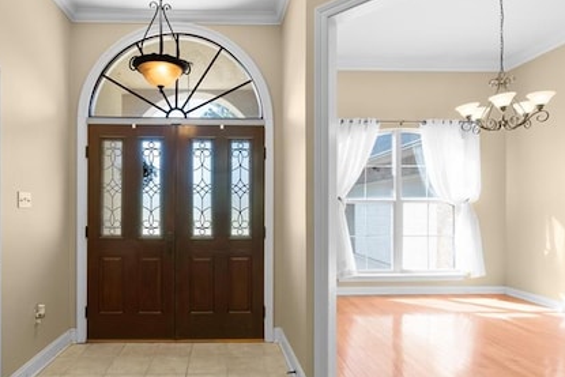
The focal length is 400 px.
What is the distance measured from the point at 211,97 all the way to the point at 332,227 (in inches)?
81.3

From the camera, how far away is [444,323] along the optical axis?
177 inches

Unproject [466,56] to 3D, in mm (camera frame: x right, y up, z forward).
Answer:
(2387, 1734, 5817)

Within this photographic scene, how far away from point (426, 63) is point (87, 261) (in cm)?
502

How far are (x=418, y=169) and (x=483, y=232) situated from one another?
1.25 metres

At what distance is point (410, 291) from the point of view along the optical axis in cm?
577

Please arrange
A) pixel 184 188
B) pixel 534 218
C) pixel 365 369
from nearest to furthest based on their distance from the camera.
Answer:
pixel 365 369, pixel 184 188, pixel 534 218

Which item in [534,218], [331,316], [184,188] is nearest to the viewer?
[331,316]

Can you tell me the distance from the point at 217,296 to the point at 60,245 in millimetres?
1529

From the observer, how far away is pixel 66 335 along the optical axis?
3.40 meters

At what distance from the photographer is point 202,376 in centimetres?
291

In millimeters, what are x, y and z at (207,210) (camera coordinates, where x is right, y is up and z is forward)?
(-747, -217, 3866)

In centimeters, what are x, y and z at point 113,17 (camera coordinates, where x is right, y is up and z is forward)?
(-163, 164, 376)

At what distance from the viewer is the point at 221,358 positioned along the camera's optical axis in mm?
3302

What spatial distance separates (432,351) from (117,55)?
3.98 meters

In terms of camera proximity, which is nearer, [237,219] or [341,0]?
[341,0]

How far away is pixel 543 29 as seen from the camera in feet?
16.8

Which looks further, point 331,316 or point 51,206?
point 51,206

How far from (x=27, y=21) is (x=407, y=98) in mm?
4705

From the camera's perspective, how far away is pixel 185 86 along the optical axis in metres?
3.96

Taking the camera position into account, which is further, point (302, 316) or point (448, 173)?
point (448, 173)

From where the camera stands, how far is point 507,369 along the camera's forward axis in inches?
129

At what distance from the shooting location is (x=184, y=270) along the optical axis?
12.4 feet
